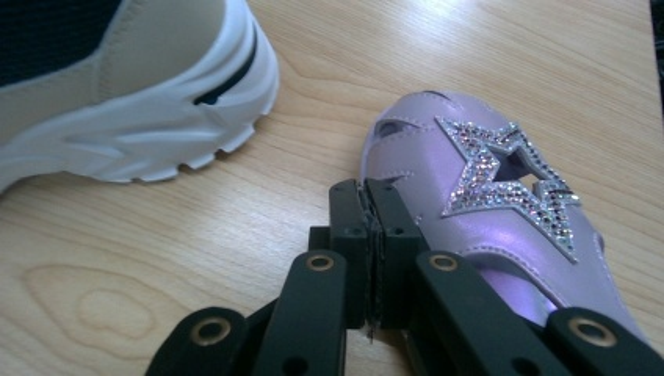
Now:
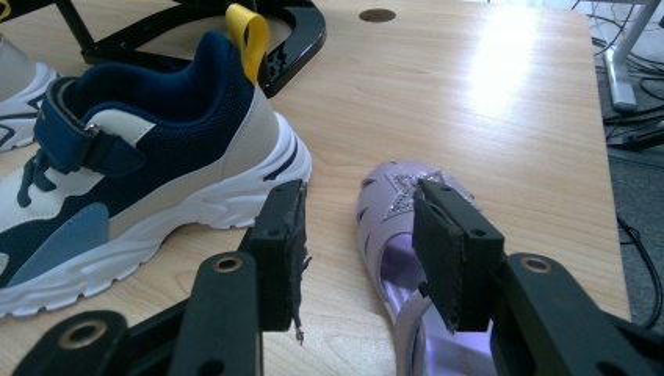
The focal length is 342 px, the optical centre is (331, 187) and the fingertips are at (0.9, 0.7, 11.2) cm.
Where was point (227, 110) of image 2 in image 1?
out of view
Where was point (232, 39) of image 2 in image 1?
out of view
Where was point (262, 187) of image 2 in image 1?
[192, 116]
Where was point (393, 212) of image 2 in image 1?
[465, 205]
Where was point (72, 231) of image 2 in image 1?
out of view
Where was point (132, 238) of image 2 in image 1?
out of view
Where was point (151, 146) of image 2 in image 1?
out of view
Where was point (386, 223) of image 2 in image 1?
[448, 221]
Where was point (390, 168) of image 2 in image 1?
[440, 107]
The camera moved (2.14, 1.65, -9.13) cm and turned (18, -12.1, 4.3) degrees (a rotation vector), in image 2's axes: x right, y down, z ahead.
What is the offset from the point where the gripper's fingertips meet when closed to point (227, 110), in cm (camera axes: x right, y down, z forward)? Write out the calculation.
Match in image 1: out of view, so can't triangulate
Estimated depth ~ 17.9 cm
Right of the camera = (x - centre x) * depth / focal length = (227 - 331) * 17.9 / 342 = -5.4 cm
Down from the camera = (y - centre y) * depth / focal length = (110 - 187) * 17.9 / 342 = -4.0 cm
From the fingertips = (right, down, depth) - fingertips = (-5.4, -4.0, 17.9) - (0.9, 0.7, 11.2) = (-6.3, -4.7, 6.7) cm
Between the fingers? no
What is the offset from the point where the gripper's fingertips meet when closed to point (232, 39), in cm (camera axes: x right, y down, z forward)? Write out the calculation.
Match in image 1: out of view, so can't triangulate
Estimated depth ~ 18.2 cm
Right of the camera = (x - centre x) * depth / focal length = (232 - 331) * 18.2 / 342 = -5.3 cm
Down from the camera = (y - centre y) * depth / focal length = (39 - 187) * 18.2 / 342 = -7.9 cm
From the fingertips = (right, down, depth) - fingertips = (-5.3, -7.9, 18.2) - (0.9, 0.7, 11.2) = (-6.2, -8.6, 7.0) cm
Between the fingers? no
